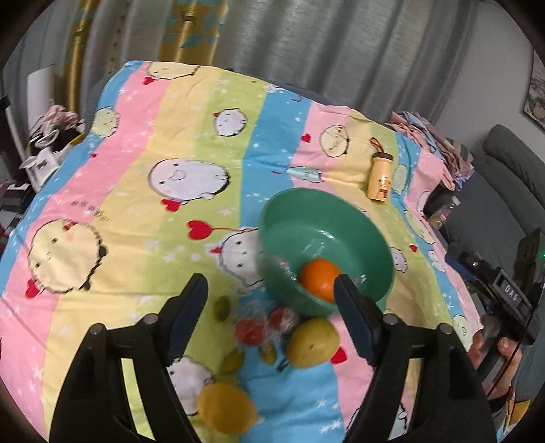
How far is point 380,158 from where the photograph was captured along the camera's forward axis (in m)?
0.521

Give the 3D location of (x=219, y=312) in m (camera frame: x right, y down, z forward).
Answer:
(-0.063, 0.105, 0.224)

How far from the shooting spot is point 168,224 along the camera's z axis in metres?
0.295

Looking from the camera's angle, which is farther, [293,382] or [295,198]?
[295,198]

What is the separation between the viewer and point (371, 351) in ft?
0.206

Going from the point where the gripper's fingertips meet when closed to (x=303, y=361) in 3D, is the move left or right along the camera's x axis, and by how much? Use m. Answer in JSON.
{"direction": "right", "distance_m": 0.032}

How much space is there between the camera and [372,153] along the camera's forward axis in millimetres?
554

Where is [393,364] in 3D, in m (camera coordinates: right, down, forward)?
(0.039, 0.046, 0.048)

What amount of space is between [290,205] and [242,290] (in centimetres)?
15.2

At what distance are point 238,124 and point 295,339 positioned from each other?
0.462 metres

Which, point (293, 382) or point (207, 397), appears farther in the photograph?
point (293, 382)

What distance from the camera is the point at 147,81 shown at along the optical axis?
359 millimetres

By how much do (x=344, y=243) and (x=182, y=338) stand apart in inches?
13.32

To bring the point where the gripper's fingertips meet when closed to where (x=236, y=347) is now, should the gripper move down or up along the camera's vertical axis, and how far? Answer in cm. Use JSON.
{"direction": "down", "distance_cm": 10.6}

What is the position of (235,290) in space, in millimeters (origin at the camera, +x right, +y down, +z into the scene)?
(-48, 87, 257)

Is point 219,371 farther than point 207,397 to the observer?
Yes

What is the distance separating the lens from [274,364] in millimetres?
199

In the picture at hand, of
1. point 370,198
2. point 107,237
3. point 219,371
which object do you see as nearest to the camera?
point 219,371

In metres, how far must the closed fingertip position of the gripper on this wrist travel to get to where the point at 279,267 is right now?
0.085

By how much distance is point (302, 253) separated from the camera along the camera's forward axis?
13.35 inches

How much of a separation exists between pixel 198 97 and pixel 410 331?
54.2cm

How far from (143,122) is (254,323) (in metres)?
0.498

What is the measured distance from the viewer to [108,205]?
0.272 metres

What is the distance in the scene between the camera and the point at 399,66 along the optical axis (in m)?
0.746

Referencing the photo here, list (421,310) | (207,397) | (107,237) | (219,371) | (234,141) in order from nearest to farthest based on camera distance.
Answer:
(207,397)
(219,371)
(107,237)
(421,310)
(234,141)

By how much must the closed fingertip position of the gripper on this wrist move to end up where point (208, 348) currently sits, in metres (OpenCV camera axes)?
(-0.071, 0.104, 0.063)

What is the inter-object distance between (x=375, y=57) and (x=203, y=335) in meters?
1.233
